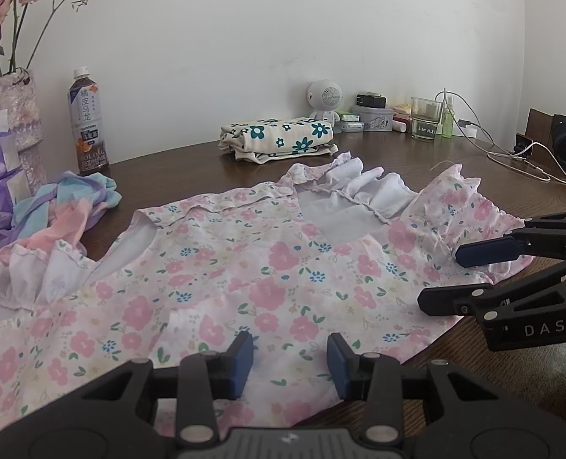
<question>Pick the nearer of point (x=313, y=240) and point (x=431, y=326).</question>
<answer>Point (x=431, y=326) is the nearer one.</answer>
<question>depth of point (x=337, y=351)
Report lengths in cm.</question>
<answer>Looks like 11.8 centimetres.</answer>
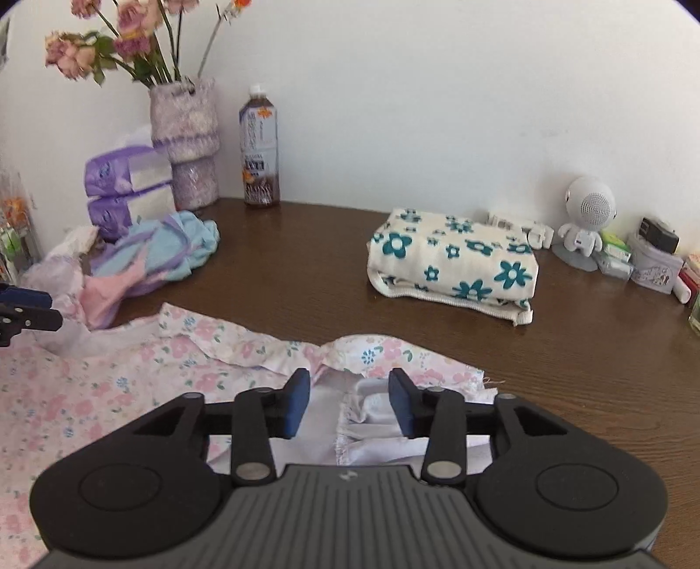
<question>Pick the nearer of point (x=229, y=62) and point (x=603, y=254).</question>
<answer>Point (x=603, y=254) is the nearer one.</answer>
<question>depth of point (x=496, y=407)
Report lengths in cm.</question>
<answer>Looks like 8.1 centimetres.</answer>
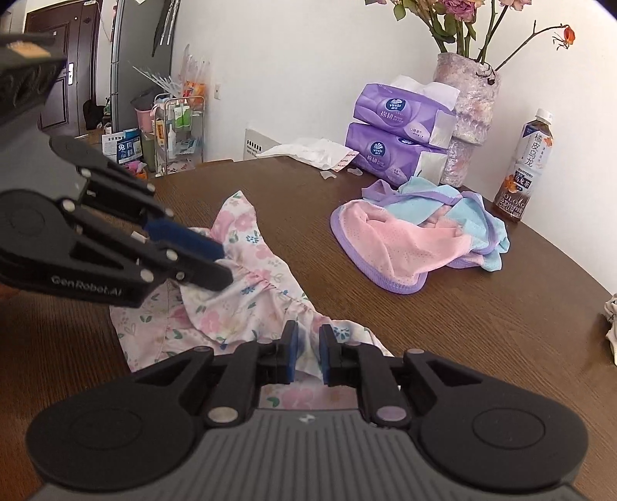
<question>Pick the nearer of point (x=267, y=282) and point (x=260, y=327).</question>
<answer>Point (x=260, y=327) is the nearer one.</answer>
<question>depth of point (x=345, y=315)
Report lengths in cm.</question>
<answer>Looks like 19.6 centimetres.</answer>
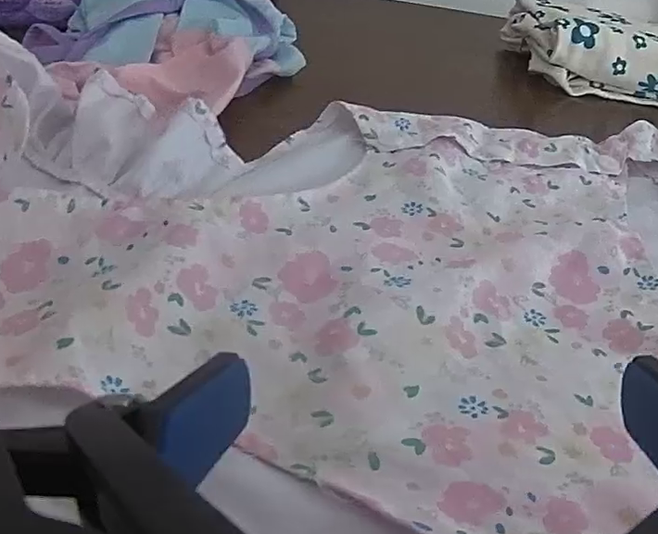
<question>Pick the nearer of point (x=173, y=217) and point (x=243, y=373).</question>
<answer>Point (x=243, y=373) is the nearer one.</answer>
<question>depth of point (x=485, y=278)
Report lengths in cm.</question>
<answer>Looks like 27.0 centimetres.</answer>
